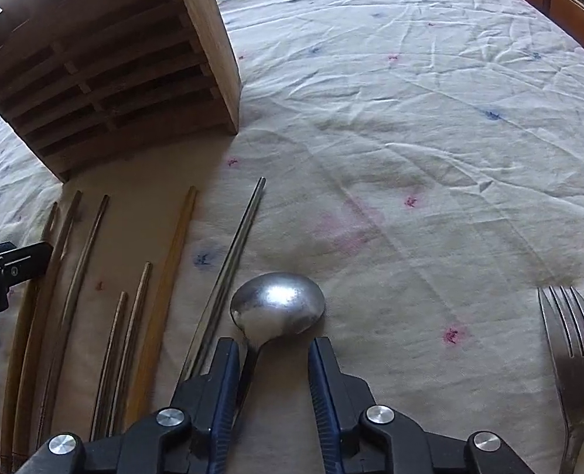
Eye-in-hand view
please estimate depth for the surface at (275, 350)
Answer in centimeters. 12.8 centimeters
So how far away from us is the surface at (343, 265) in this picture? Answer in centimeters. 14.2 centimeters
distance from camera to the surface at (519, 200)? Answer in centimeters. 14.1 centimeters
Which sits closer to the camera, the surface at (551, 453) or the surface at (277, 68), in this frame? the surface at (551, 453)
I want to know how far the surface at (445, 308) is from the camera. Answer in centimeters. 12.4 centimeters
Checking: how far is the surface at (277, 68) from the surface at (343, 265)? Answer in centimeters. 16.4 centimeters
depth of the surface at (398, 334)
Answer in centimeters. 12.2 centimeters
